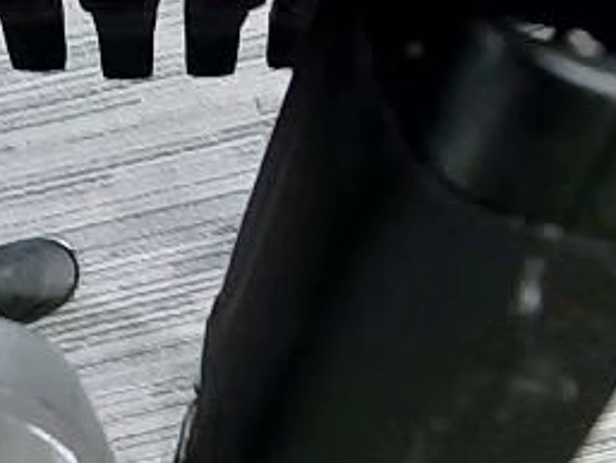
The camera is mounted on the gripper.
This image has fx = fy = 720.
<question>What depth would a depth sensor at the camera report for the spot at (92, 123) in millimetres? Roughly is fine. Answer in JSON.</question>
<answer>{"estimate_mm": 600}</answer>
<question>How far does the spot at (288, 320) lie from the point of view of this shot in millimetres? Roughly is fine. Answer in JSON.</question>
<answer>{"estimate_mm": 66}</answer>
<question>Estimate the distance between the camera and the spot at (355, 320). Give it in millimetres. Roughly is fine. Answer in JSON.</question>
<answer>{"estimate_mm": 62}</answer>
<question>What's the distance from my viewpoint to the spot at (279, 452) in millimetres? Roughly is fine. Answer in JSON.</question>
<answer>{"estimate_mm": 72}</answer>
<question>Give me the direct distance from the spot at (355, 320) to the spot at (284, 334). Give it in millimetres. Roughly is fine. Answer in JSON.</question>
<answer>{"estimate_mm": 8}</answer>
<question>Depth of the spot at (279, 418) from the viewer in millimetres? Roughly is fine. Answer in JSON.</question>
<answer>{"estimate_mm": 71}</answer>
